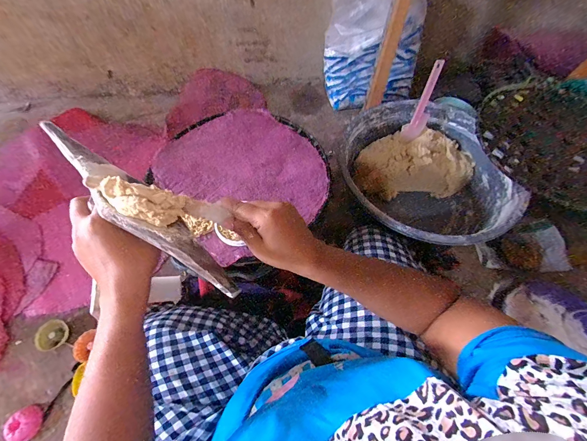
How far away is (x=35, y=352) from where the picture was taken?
63.2cm

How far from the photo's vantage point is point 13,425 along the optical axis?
54.0 cm

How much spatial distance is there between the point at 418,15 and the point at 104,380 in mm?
1018

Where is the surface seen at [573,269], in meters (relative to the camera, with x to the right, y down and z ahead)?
(0.658, 0.114, 0.670)

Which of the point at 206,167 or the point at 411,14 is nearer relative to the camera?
the point at 206,167

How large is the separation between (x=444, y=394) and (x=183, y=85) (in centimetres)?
111.5

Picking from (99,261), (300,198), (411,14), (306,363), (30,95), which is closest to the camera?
(99,261)

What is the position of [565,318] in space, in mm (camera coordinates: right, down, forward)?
(608, 218, 637)

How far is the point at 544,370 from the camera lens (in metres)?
0.211

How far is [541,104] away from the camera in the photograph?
727 mm

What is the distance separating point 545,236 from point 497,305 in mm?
233

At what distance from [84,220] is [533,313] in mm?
852

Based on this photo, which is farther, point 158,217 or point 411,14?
point 411,14

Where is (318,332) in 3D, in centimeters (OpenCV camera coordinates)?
(4.5, 20.5, 52.3)

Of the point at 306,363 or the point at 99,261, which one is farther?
the point at 306,363

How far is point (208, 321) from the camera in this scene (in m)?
0.533

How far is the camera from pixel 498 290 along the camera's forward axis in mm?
672

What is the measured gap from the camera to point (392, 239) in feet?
1.873

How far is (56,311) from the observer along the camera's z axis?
2.204 feet

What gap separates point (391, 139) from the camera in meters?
0.780

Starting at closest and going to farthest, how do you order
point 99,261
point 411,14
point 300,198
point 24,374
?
point 99,261 → point 300,198 → point 24,374 → point 411,14

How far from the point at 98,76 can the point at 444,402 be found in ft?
4.107

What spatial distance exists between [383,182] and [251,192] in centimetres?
40.8
